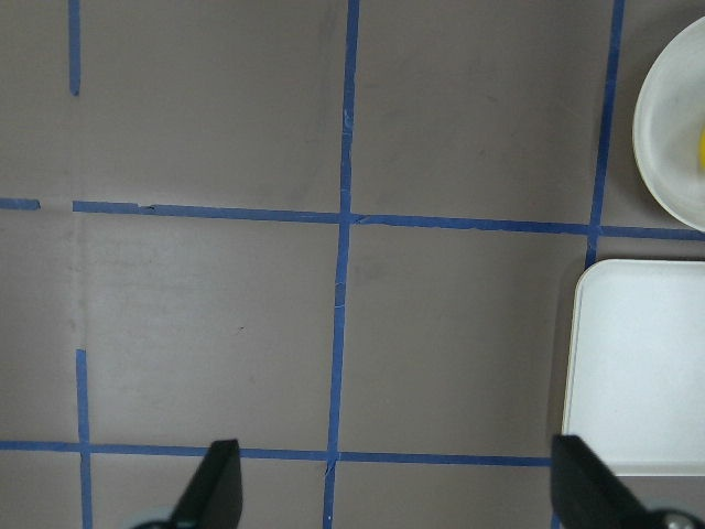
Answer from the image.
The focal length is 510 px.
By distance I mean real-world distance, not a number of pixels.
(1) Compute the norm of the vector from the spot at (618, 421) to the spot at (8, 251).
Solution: 617 millimeters
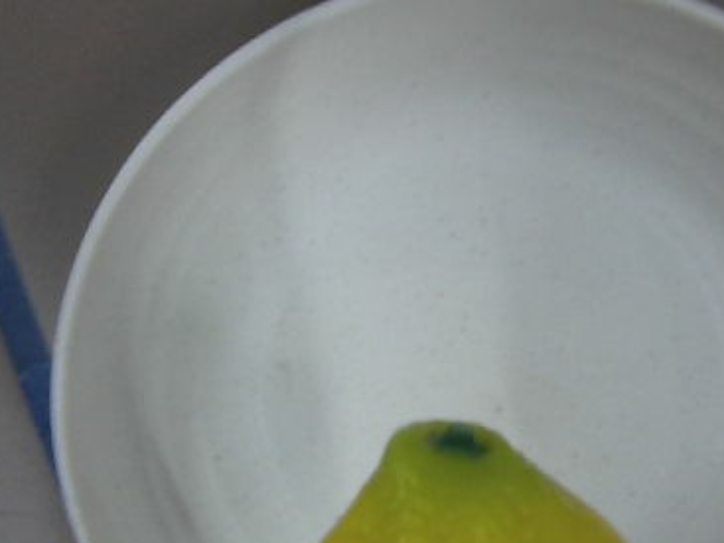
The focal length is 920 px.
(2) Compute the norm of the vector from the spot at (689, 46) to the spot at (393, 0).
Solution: 63 millimeters
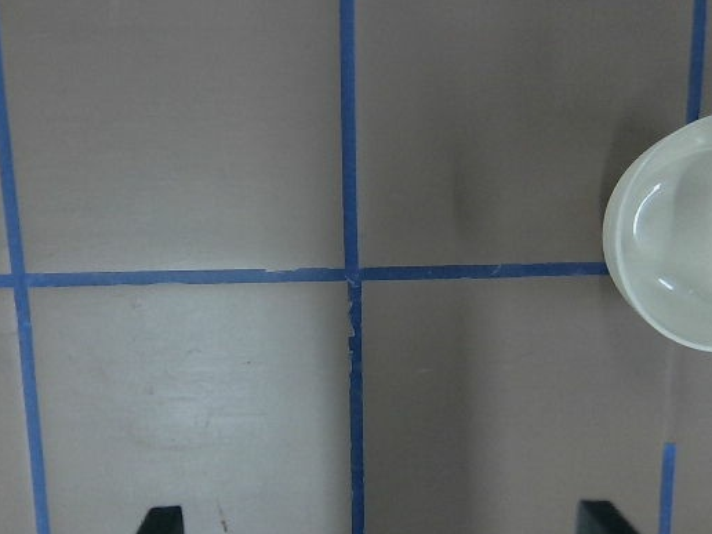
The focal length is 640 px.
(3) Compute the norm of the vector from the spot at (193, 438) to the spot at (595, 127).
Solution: 368 millimeters
